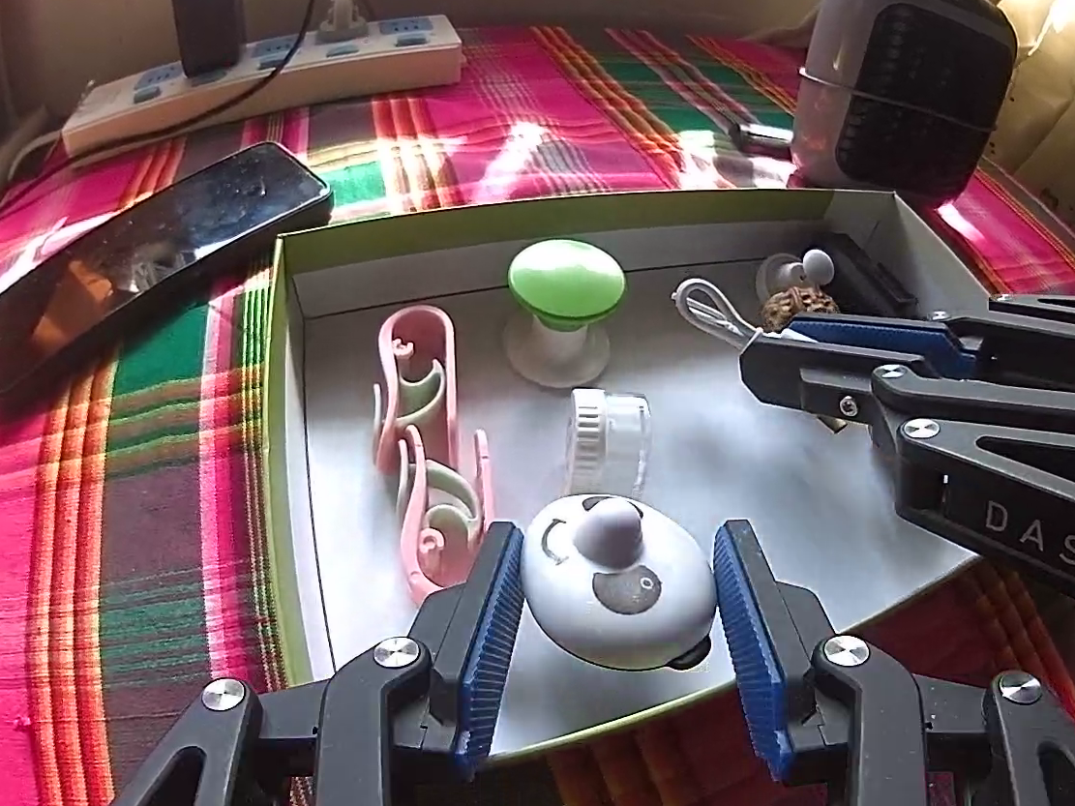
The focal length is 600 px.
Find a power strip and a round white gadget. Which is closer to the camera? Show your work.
Power strip: pixel (404, 53), depth: about 28.5 cm
Round white gadget: pixel (619, 585), depth: about 10.5 cm
Depths: 10.5 < 28.5
Closer to the camera: round white gadget
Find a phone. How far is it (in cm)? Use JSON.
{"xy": [146, 258], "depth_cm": 17.2}
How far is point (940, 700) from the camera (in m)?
0.068
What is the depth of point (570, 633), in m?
0.100
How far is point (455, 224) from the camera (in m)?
0.174
